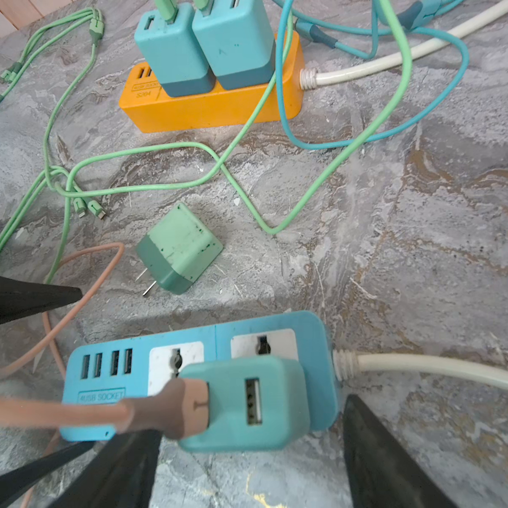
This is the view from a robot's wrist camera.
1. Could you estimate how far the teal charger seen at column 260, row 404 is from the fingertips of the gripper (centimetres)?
0.3 cm.
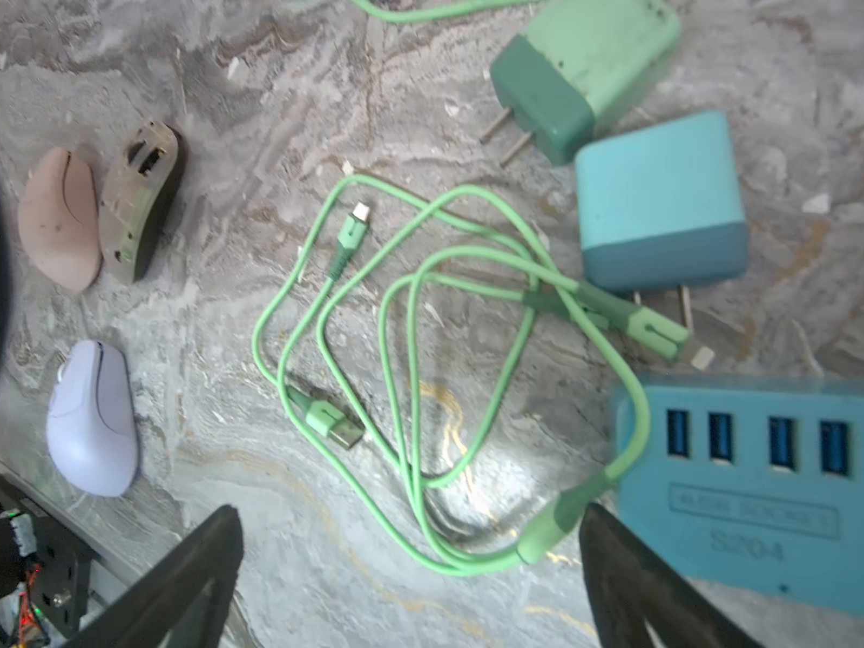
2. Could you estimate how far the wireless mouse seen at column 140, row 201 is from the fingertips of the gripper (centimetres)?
26.8 cm.
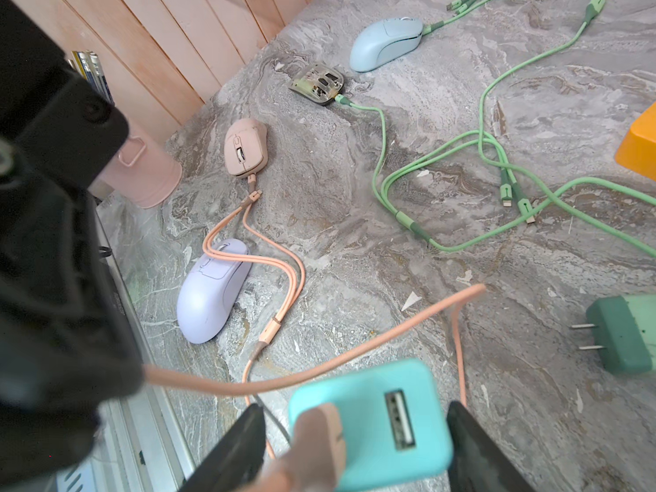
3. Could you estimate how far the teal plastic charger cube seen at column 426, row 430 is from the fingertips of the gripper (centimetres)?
2.7 cm.
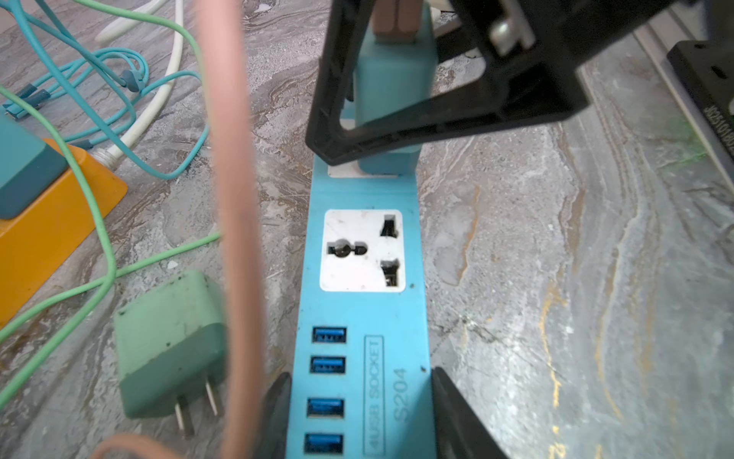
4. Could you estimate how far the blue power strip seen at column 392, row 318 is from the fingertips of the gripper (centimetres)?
2.5 cm.
